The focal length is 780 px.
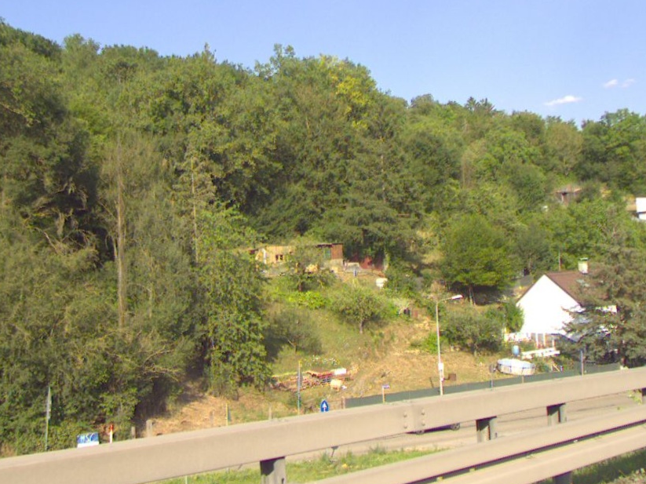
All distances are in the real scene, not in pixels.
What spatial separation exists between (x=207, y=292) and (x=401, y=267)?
36926 mm

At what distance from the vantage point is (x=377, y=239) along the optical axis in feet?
257

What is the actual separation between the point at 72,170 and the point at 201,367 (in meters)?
18.8

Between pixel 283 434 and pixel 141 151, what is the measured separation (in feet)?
74.0

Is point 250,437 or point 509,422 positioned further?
point 509,422

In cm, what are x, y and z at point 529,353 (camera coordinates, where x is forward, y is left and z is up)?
(6828, -1688, -902)

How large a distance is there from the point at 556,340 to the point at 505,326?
4.45m

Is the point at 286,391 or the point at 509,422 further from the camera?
the point at 286,391

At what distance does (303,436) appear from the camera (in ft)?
140

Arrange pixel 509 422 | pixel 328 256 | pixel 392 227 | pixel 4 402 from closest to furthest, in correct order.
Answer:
pixel 4 402 < pixel 509 422 < pixel 328 256 < pixel 392 227

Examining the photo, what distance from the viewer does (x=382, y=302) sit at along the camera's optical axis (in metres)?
68.2

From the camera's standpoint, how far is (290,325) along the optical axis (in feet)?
189

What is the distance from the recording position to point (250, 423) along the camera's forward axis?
1729 inches

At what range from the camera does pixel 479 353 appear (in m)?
68.3

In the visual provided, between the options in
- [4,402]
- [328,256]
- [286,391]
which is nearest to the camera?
[4,402]

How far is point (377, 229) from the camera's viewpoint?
253 ft

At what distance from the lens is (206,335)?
51.6 meters

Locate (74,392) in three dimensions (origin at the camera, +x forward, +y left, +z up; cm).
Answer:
(4213, 1394, -817)

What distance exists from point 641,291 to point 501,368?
11.5 m

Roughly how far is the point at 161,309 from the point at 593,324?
3539cm

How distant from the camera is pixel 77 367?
36.8 metres

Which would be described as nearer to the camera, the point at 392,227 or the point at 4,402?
the point at 4,402

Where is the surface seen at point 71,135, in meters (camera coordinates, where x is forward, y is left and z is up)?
(49.52, 16.43, 6.79)
